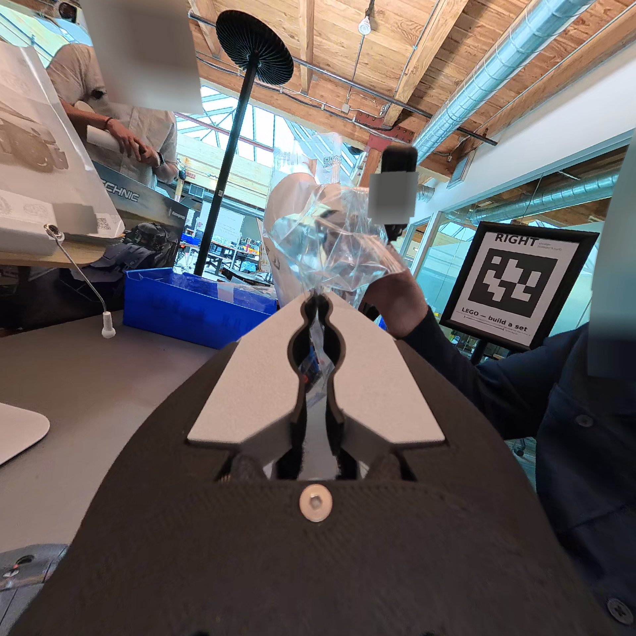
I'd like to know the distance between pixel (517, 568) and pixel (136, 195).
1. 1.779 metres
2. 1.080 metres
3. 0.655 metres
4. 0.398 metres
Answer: 3
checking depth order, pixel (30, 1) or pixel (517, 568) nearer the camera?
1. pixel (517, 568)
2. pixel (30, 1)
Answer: 1
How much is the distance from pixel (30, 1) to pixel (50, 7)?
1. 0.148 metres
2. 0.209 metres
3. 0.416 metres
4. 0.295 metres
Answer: 4
